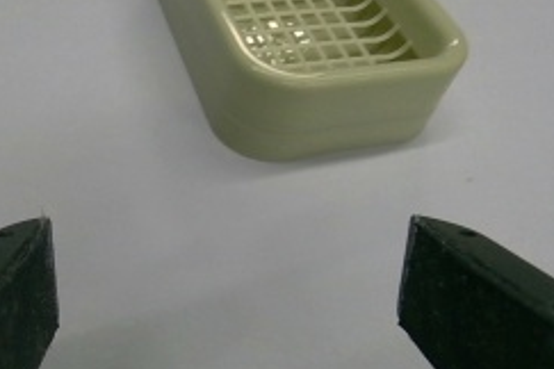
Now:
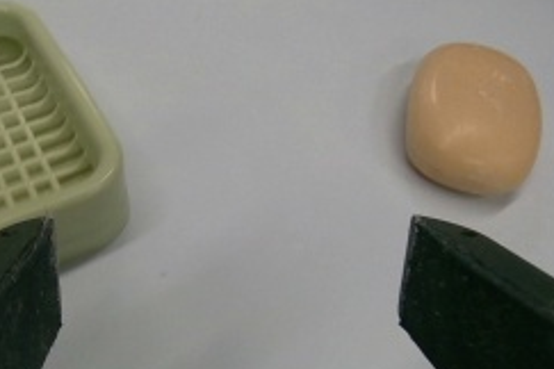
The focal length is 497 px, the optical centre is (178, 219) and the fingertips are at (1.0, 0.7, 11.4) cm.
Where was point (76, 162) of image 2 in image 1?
[397, 50]
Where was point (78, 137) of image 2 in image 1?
[400, 27]
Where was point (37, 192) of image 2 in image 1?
[352, 71]
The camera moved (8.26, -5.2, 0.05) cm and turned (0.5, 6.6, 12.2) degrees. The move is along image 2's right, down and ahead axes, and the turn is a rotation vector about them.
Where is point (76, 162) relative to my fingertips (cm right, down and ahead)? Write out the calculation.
Match in image 1: (397, 50)
Lens distortion: small
Corrected for the turn = (397, 50) rotated by (-0.5, -6.6, -12.2) degrees = (294, 26)
Shift in x = 294 - 76 = 218 px
Pixels from centre = 294 - 178 = 116 px
Depth = (focal length × move right - pixels from centre × move ahead) / shift = (497 × 8.26 - 116 × 0.05) / 218 = (4105.22 - 5.8) / 218 = 4099.42 / 218 = 18.8 cm
Right of the camera = (x - centre x) × depth / focal length = (76 - 178) × 18.8 / 497 = -3.9 cm
Down from the camera = (y - centre y) × depth / focal length = (162 - 219) × 18.8 / 497 = -2.2 cm
From the fingertips = (right, down, depth) - fingertips = (-3.9, -2.2, 18.8) - (1.0, 0.7, 11.4) = (-4.9, -2.9, 7.4) cm
Between the fingers? no
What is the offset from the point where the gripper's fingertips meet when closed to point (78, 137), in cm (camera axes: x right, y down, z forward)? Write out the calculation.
Match in image 1: (400, 27)
Lens distortion: small
Corrected for the turn = (400, 27) rotated by (-0.5, -6.6, -12.2) degrees = (292, 4)
Shift in x = 292 - 78 = 214 px
Pixels from centre = 292 - 178 = 114 px
Depth = (focal length × move right - pixels from centre × move ahead) / shift = (497 × 8.26 - 114 × 0.05) / 214 = (4105.22 - 5.7) / 214 = 4099.52 / 214 = 19.2 cm
Right of the camera = (x - centre x) × depth / focal length = (78 - 178) × 19.2 / 497 = -3.9 cm
Down from the camera = (y - centre y) × depth / focal length = (137 - 219) × 19.2 / 497 = -3.2 cm
From the fingertips = (right, down, depth) - fingertips = (-3.9, -3.2, 19.2) - (1.0, 0.7, 11.4) = (-4.9, -3.9, 7.8) cm
Between the fingers? no
